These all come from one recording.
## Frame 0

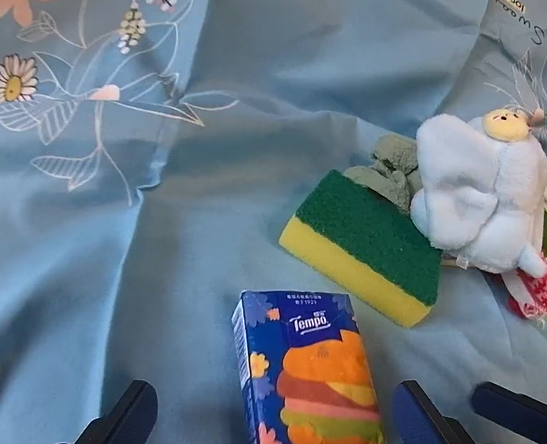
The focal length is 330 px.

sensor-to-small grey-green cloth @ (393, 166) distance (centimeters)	22.8
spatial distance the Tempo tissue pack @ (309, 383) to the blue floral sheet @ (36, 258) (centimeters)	14.7
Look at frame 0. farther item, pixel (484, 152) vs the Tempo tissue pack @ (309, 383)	pixel (484, 152)
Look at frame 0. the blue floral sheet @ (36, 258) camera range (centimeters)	14.1
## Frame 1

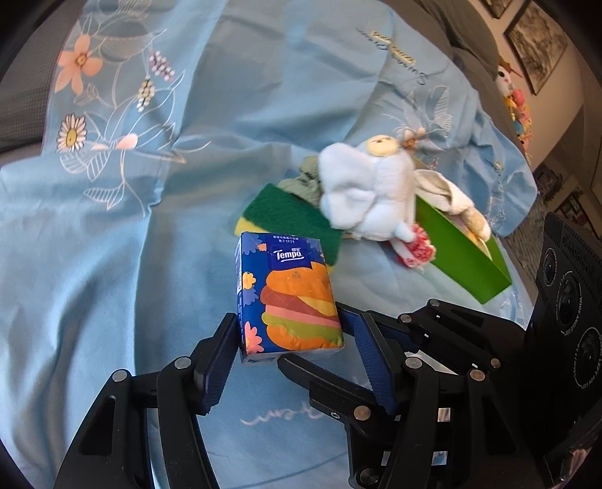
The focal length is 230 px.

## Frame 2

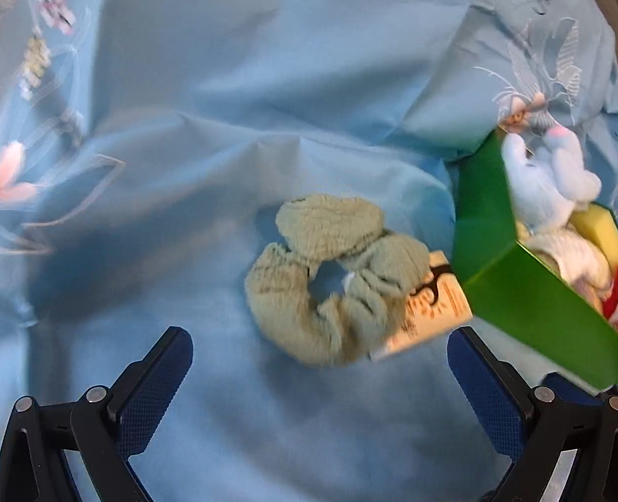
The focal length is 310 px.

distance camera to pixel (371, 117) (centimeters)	23.7
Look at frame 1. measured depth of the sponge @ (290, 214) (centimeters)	20.7
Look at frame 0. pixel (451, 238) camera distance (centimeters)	16.7
